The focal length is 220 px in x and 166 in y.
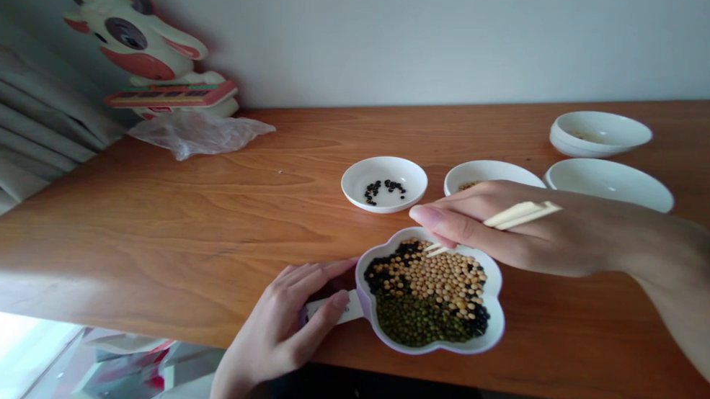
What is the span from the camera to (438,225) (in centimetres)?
13.9

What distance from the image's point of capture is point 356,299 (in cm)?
23.2

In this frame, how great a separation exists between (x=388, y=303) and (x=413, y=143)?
0.345 meters

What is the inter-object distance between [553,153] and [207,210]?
1.975 feet

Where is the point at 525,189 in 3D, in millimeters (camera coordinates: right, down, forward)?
(112, -9, 140)

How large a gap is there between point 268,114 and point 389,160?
432mm

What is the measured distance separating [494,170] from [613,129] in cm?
25.5

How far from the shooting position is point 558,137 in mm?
333

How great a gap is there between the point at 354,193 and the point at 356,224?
6.1 cm

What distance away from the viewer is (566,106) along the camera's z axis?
17.20 inches

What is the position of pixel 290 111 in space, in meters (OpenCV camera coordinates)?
(-0.168, -0.307, 0.566)

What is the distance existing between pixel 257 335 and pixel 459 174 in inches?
12.05

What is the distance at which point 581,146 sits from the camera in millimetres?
323

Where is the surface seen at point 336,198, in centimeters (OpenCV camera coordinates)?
(-2.8, -0.4, 36.4)

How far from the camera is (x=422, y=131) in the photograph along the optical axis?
44.1 centimetres

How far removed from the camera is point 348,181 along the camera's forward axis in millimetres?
321

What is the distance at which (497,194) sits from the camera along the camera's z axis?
13.7 cm

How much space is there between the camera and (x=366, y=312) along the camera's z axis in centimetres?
22.4
